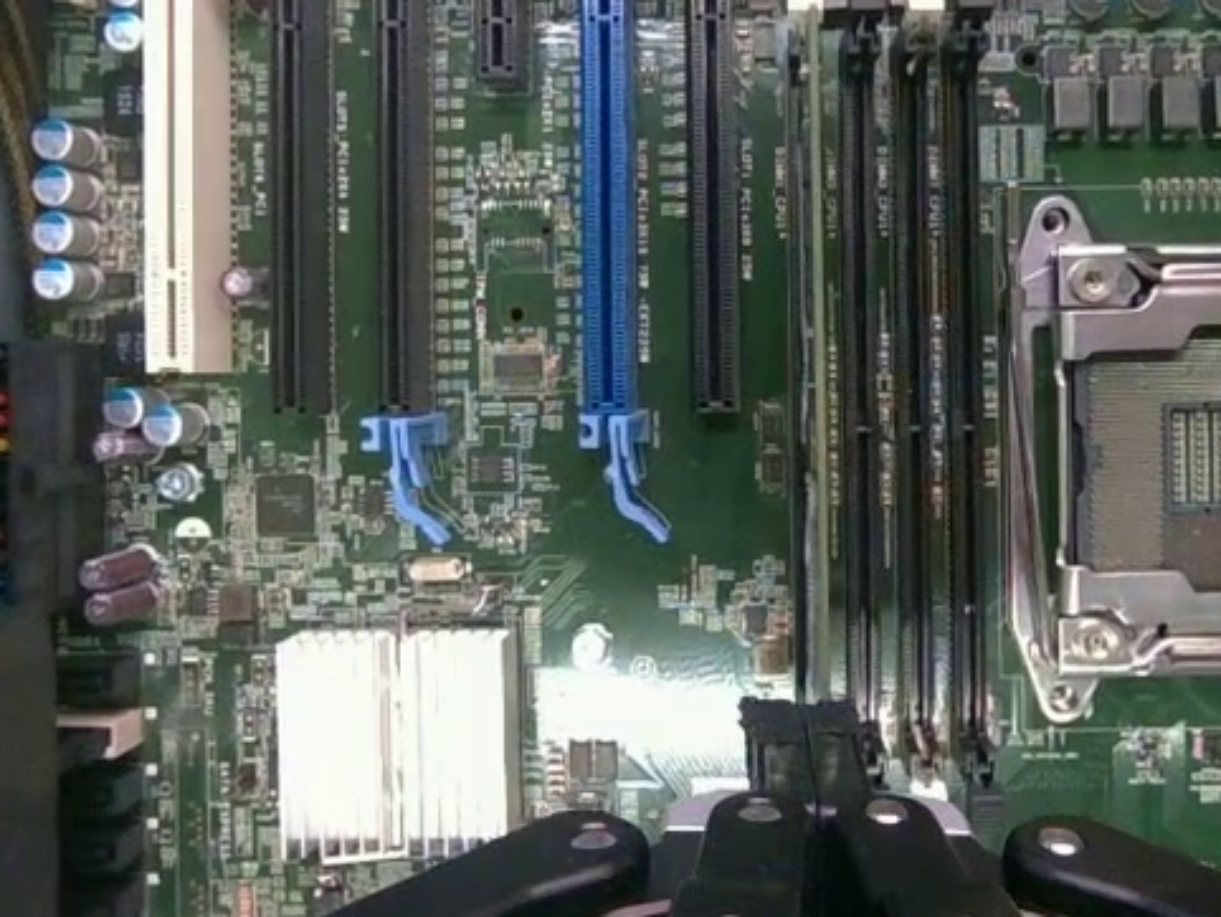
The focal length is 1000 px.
What's the grasp width for the finned silver heatsink? Answer: About 47 mm
The ram located at x=819, y=325 is how far from the CPU socket located at x=1214, y=464? Answer: About 82 mm
Let me know the depth of the ram. Answer: About 195 mm
Find the distance between the CPU socket and the camera. Answer: About 194 mm
